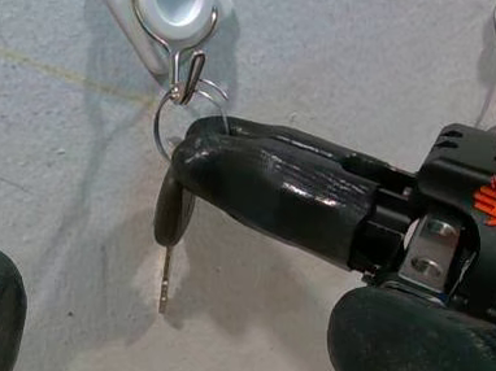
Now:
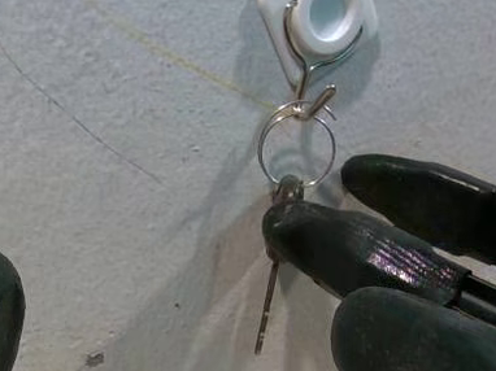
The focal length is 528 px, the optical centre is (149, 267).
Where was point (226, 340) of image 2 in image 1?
[129, 341]
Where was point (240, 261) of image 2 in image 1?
[129, 260]
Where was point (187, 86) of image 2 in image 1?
[39, 86]
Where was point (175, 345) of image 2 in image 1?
[76, 354]
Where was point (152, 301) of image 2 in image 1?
[42, 314]
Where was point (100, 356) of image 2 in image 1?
out of view
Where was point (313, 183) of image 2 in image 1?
hidden
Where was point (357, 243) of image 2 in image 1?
moved
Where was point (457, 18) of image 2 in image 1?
out of view
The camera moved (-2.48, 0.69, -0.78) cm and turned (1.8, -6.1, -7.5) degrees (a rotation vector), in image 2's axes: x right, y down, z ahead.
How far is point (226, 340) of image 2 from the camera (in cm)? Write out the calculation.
Match in image 1: (129, 341)
Lens distortion: small
Without the rotation = (129, 341) rotated by (-1.8, 6.1, 7.5) degrees = (175, 358)
Shift in x = 175 - 226 = -51 px
Pixels from centre = 175 - 149 = 26 px
Depth = (focal length × move right - pixels from centre × move ahead) / shift = (528 × (-2.48) - 26 × (-0.78)) / (-51) = (-1309.44 - (-20.28)) / (-51) = -1289.16 / (-51) = 25.3 cm
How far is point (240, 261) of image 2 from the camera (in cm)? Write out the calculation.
Match in image 1: (129, 260)
Lens distortion: small
Without the rotation = (129, 260) rotated by (-1.8, 6.1, 7.5) degrees = (185, 278)
Shift in x = 185 - 240 = -55 px
Pixels from centre = 185 - 149 = 36 px
Depth = (focal length × move right - pixels from centre × move ahead) / shift = (528 × (-2.48) - 36 × (-0.78)) / (-55) = (-1309.44 - (-28.08)) / (-55) = -1281.36 / (-55) = 23.3 cm
